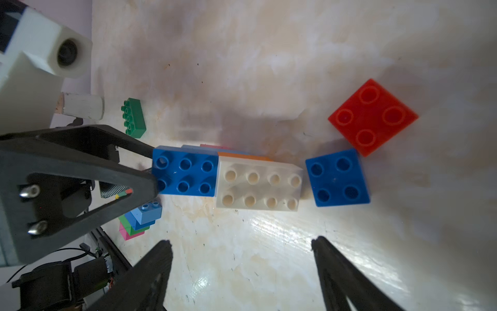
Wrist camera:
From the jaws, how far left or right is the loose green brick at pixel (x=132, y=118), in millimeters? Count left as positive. 208
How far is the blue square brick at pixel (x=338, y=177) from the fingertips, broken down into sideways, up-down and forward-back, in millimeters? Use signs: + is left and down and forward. (-64, -19, 36)
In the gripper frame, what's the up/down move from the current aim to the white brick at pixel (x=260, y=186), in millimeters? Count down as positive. -9
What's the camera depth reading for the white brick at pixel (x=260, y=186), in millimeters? 128
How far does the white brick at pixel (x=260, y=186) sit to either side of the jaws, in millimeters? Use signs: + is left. -12
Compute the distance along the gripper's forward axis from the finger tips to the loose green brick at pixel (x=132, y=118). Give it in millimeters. 251
